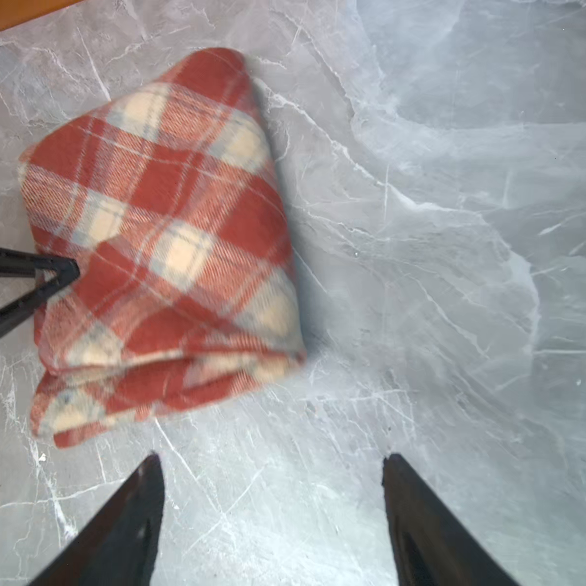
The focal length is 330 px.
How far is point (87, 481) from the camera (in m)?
0.25
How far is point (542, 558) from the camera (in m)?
0.15
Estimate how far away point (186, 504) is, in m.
0.22
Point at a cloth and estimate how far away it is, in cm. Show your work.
Location: (148, 186)
Edges: (110, 102), (178, 411)
Span in pixels = √((178 − 110)² + (411 − 102)²) = 316 px
Actual span ≈ 24.2 cm
Distance = focal length × actual span ÷ span in pixels = 330 × 24.2 ÷ 316 = 25.3 cm
